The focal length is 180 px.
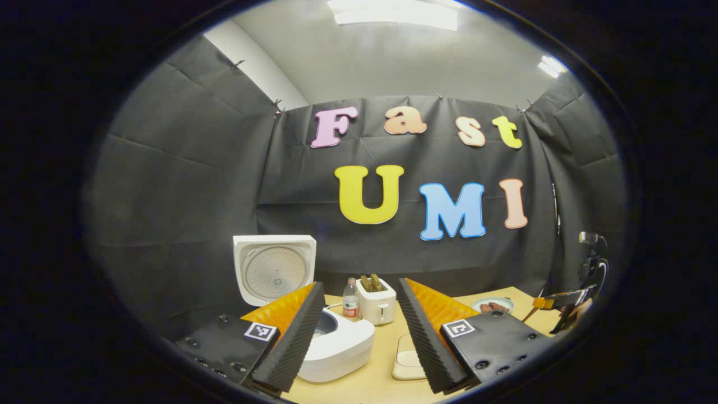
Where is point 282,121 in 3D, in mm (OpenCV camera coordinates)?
(-596, -723, 1167)

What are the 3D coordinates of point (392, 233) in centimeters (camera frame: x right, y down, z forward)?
(16.7, 16.8, 86.5)

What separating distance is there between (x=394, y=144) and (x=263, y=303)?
1.041m

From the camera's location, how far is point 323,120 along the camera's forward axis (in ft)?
3.571

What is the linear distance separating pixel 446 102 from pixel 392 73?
1.743 m

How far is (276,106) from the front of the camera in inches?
46.00

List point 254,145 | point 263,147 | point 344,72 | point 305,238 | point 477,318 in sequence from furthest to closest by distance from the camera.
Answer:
point 344,72, point 263,147, point 254,145, point 305,238, point 477,318

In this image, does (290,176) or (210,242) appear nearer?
(210,242)

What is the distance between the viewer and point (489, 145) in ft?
2.773

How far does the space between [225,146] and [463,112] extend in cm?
151.0

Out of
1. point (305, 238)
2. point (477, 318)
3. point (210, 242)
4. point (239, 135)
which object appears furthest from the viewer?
point (239, 135)

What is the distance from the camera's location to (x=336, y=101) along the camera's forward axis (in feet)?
3.721

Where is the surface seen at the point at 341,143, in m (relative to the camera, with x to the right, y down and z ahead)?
(-0.107, -0.407, 1.013)

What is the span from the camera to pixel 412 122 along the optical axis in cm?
96.7

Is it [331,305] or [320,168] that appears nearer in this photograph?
[331,305]

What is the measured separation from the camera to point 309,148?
3.417 ft

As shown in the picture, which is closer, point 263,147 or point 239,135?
point 239,135

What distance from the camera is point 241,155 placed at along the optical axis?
0.873 metres

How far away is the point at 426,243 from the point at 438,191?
0.309 m

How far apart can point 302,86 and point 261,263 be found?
3348 mm

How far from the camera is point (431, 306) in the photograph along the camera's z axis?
3.73 inches

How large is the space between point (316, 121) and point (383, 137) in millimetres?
503

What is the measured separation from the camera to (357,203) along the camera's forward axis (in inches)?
36.06
